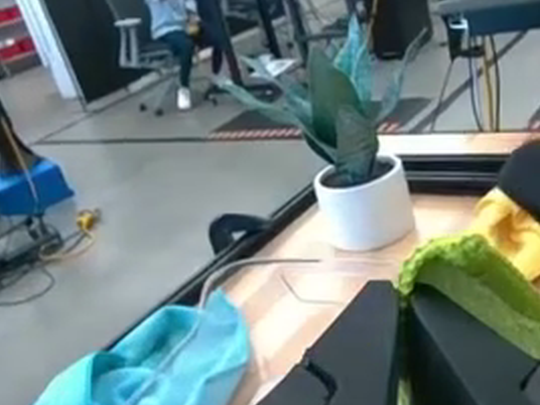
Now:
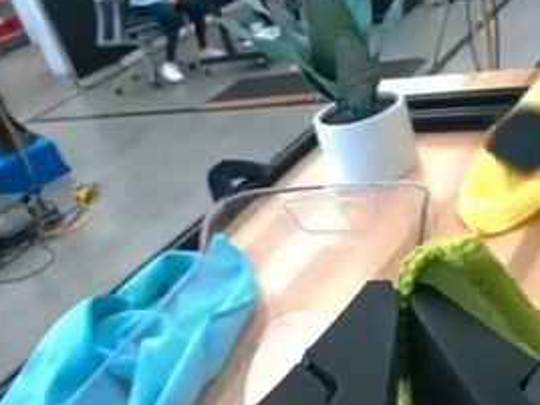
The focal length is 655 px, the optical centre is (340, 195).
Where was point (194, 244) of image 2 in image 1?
[193, 299]
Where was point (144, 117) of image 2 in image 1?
[149, 144]
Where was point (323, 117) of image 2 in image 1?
[322, 179]
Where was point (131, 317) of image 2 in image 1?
[130, 375]
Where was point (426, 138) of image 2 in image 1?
[422, 200]
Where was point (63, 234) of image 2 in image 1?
[63, 259]
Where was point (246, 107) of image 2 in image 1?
[252, 139]
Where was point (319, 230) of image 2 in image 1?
[311, 300]
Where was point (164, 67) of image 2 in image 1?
[177, 93]
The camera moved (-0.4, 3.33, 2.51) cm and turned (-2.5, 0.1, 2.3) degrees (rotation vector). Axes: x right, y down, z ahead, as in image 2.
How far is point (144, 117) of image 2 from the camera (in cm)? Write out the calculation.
Same point in image 1: (149, 144)
Lens distortion: small
Without the rotation = (149, 144) rotated by (2.5, -0.1, -2.3) degrees = (144, 123)
Disparity in y = 123 − 117 = 6 px, too small to triangulate
Depth by eye ≈ 407.7 cm
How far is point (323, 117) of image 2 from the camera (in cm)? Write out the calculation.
Same point in image 1: (322, 179)
Lens distortion: small
Without the rotation = (322, 179) rotated by (2.5, -0.1, -2.3) degrees = (320, 151)
Disparity in y = 151 − 117 = 34 px
Pixels from centre = 151 − 195 = -44 px
Depth = (focal length × move down − pixels from centre × move ahead) / disparity = (655 × 3.33 − (-44) × 2.51) / 34 = (2181.15 − (-110.44)) / 34 = 2291.59 / 34 = 67.4 cm
